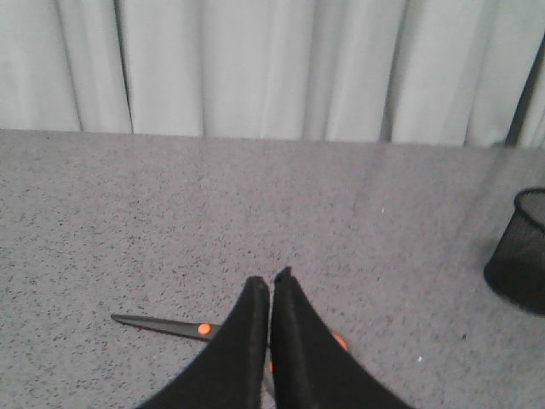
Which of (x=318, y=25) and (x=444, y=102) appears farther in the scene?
(x=444, y=102)

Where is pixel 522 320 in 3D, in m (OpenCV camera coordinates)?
(0.235, 0.125, 0.399)

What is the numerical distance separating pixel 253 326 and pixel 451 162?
0.645 m

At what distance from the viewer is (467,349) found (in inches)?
14.46

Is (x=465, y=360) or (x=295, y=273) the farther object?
(x=295, y=273)

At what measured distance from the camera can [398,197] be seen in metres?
0.563

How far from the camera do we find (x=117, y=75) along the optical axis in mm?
586

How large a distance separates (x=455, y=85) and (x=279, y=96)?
272mm

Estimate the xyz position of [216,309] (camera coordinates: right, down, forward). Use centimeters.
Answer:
(-5.1, 10.9, 37.8)

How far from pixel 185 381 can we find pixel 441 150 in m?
0.696

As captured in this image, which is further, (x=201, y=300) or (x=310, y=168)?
(x=310, y=168)

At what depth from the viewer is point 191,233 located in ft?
1.513

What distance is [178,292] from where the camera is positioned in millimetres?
390

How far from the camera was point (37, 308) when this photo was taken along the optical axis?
14.24 inches

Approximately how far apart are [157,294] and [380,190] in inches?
12.86

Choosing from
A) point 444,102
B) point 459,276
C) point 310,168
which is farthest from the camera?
point 444,102

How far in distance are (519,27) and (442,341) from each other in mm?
527

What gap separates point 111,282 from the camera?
394mm

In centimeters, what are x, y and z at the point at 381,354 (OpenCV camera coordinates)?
(9.1, 14.0, 35.6)

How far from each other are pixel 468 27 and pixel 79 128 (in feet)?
1.911

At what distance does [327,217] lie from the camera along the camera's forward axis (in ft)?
1.668

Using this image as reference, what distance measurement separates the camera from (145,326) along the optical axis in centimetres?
35.3

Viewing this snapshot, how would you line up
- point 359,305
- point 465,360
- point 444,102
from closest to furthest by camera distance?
point 465,360 < point 359,305 < point 444,102
